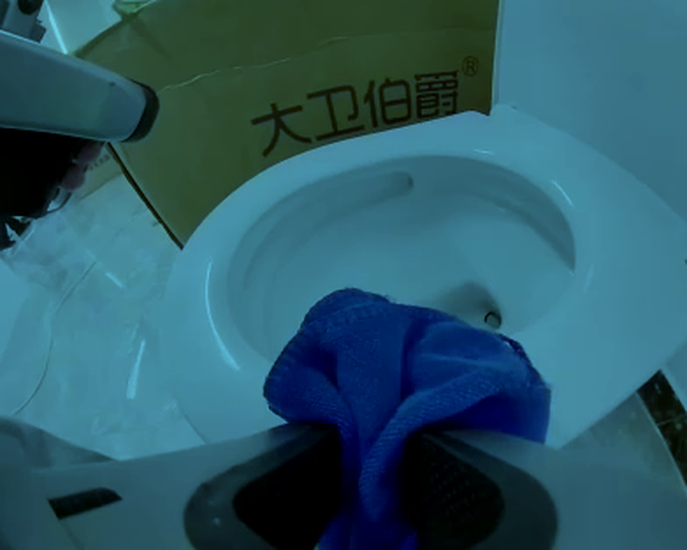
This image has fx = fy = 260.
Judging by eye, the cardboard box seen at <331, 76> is thirty-five centimetres from the camera.
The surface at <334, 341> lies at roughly eleven centimetres from the camera.
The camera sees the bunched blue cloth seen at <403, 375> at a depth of ten centimetres.
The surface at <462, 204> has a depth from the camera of thirty-six centimetres.
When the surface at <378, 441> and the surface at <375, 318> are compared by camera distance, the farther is the surface at <375, 318>.
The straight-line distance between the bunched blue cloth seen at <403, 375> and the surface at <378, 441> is three centimetres.
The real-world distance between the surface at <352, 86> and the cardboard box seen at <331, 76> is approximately four centimetres.
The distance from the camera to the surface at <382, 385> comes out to ten centimetres.
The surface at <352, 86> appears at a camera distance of thirty-seven centimetres.
